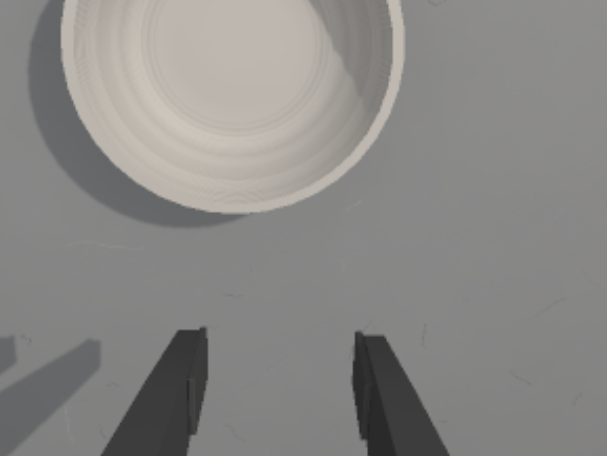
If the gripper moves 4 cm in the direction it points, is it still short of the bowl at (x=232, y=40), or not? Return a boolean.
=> true
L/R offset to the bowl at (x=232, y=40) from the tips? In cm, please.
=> My estimate is 1.5 cm left.
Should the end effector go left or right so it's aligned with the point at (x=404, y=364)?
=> For the point at (x=404, y=364), it's right.
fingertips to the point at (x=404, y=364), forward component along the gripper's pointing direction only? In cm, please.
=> I'd say 10.5 cm.
